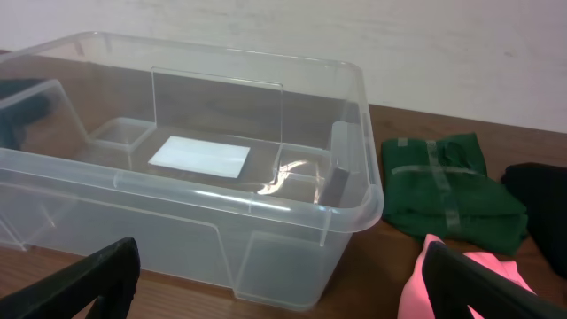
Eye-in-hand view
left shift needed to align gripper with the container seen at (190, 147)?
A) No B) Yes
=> B) Yes
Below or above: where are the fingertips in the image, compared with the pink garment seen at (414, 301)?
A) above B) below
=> A) above
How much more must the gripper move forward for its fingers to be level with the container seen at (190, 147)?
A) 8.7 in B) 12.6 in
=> B) 12.6 in
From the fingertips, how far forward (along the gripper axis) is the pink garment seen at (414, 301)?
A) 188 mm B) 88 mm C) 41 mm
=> B) 88 mm
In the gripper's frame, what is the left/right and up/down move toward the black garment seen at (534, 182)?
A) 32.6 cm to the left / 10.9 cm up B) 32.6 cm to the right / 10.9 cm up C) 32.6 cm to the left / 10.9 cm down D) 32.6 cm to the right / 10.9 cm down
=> D) 32.6 cm to the right / 10.9 cm down
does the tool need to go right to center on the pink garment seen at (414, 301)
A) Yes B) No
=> A) Yes
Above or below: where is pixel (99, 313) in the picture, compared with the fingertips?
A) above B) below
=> B) below
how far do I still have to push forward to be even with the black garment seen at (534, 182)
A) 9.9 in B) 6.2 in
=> A) 9.9 in
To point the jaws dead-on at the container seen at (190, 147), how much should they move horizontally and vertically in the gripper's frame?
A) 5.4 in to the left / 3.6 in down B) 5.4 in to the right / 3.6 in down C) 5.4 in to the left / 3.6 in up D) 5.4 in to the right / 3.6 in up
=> A) 5.4 in to the left / 3.6 in down
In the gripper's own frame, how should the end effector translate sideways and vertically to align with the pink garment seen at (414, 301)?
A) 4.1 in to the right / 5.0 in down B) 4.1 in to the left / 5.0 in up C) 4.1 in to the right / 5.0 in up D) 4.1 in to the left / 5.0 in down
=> A) 4.1 in to the right / 5.0 in down
